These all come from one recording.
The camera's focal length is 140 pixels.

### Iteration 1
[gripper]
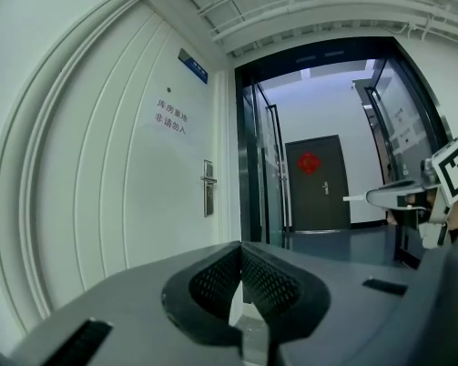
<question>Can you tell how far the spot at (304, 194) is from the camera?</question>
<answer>Maybe 318.8 centimetres.</answer>
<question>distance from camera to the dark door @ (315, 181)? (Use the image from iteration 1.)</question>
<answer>It's 308.3 centimetres away.</answer>
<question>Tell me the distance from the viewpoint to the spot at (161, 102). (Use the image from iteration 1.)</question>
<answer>The camera is 56.6 centimetres from the spot at (161, 102).</answer>

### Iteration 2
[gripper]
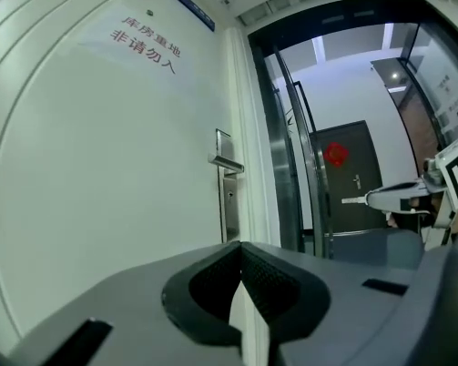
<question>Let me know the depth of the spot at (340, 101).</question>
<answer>It's about 242.7 centimetres away.</answer>
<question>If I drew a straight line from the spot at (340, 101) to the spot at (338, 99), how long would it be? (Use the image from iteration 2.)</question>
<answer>9.3 centimetres</answer>
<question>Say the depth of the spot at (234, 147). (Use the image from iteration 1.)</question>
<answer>110.1 centimetres from the camera.</answer>
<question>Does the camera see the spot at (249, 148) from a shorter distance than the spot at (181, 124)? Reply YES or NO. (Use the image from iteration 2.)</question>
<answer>NO</answer>
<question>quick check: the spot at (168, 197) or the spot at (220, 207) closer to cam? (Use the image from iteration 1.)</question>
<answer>the spot at (168, 197)</answer>
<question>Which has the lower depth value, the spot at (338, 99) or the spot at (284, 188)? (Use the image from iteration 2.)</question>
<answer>Pretty sure it's the spot at (284, 188).</answer>
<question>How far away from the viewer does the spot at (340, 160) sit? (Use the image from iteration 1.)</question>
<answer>Somewhere near 282.1 centimetres.</answer>
